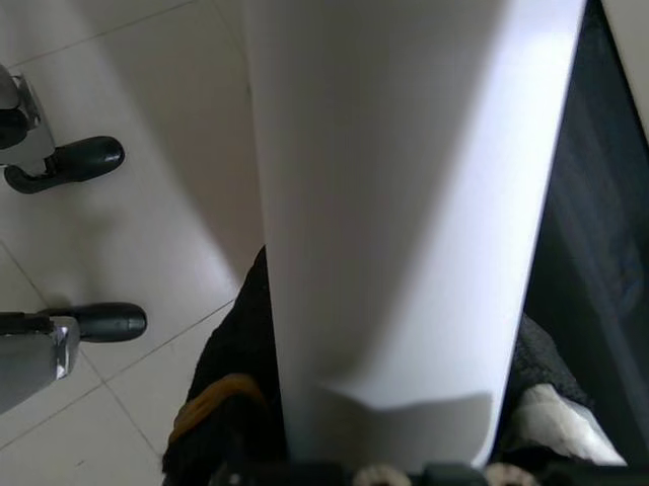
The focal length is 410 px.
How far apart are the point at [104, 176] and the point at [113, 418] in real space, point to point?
around 40.3 cm

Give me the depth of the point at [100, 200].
around 67.7 cm

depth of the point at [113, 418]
around 67.4 cm

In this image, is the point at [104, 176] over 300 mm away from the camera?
yes

